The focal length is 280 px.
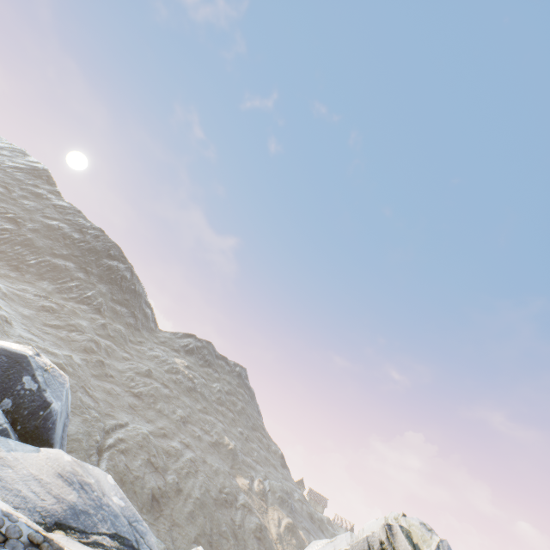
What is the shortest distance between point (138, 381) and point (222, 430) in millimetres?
24090

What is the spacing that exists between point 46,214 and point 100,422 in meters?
72.6

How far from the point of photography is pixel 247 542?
115 feet

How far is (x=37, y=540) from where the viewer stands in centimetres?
618

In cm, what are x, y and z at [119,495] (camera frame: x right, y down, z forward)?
(-744, 1057, 1319)

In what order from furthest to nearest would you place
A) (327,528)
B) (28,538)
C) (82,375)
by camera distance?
(327,528) > (82,375) > (28,538)

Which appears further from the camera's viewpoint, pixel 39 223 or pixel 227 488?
pixel 39 223

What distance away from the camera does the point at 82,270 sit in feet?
245

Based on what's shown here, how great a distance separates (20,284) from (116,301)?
25491 mm

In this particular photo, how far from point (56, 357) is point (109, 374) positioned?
44.7 feet

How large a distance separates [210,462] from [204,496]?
11398mm

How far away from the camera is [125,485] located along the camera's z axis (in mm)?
26328

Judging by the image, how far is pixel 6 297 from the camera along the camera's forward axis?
145 ft

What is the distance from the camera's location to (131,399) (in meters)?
46.4

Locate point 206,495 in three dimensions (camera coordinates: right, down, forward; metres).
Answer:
(-8.90, 28.71, 35.81)

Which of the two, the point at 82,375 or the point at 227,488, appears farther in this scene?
the point at 227,488

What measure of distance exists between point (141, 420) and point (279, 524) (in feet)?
94.7

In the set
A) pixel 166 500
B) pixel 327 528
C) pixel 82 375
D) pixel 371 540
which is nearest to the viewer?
pixel 371 540

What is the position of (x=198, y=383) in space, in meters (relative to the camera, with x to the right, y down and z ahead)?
(-21.96, 31.03, 78.50)

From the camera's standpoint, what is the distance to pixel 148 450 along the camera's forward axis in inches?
1356

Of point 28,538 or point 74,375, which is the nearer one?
point 28,538

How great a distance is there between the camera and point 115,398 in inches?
1650

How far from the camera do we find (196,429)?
2162 inches
